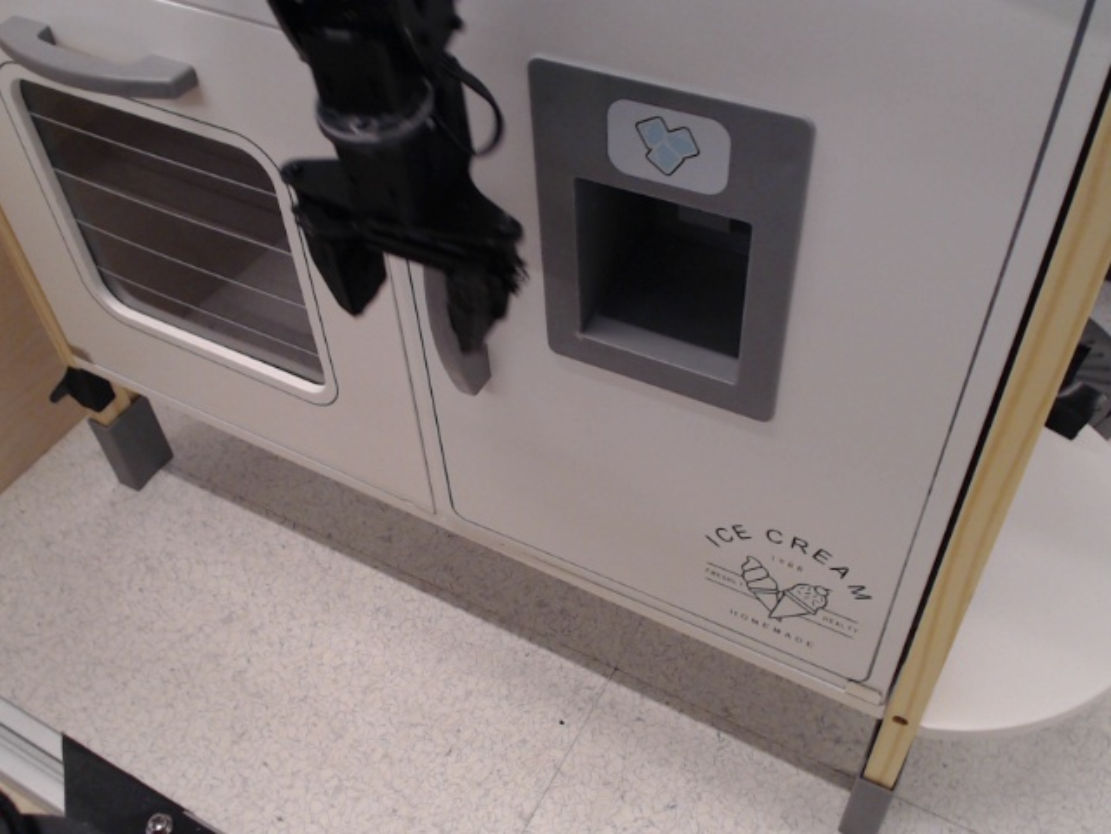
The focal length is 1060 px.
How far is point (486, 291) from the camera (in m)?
0.40
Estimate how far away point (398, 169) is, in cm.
36.1
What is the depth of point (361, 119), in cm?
34.9
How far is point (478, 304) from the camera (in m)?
0.40
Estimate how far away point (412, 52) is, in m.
0.33
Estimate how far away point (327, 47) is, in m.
0.33
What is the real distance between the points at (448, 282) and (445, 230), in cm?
2.1
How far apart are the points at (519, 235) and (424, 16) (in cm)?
8.3
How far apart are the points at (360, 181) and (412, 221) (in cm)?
2.3
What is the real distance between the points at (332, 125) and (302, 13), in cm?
3.6
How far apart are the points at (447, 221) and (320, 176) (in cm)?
5.7
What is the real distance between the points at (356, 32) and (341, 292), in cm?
13.4
